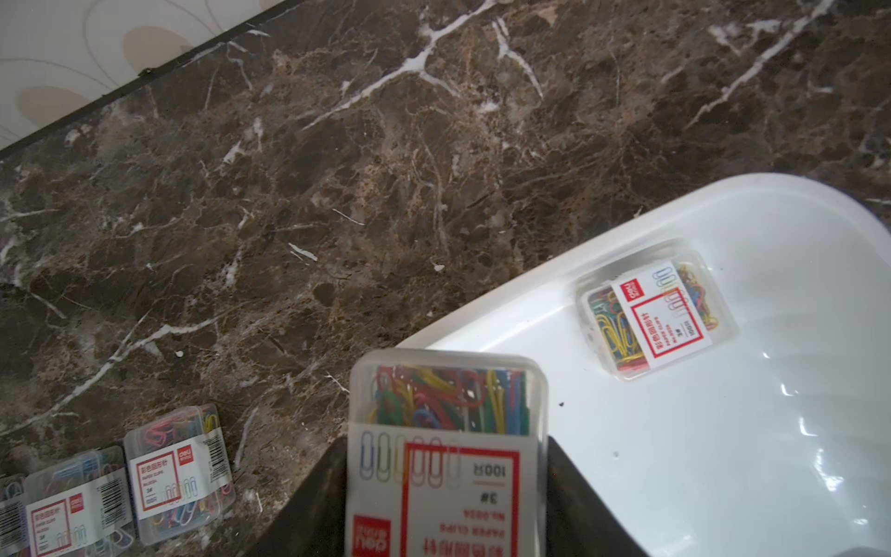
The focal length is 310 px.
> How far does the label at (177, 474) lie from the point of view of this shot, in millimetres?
~198 millimetres
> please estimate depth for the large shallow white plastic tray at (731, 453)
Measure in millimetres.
~181 millimetres
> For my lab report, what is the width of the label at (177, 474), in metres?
~0.035 metres
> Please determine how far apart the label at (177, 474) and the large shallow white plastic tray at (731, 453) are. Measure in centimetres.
~33.7 centimetres
